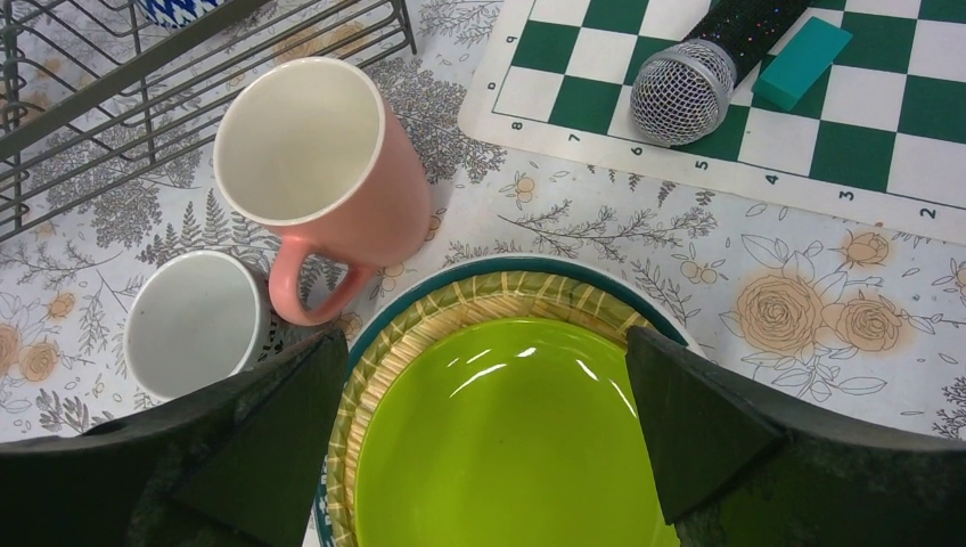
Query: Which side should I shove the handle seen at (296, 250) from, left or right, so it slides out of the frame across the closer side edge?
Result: right
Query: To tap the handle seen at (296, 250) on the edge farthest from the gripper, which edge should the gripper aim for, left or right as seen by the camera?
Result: left
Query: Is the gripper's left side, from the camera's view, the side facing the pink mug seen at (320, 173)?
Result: yes
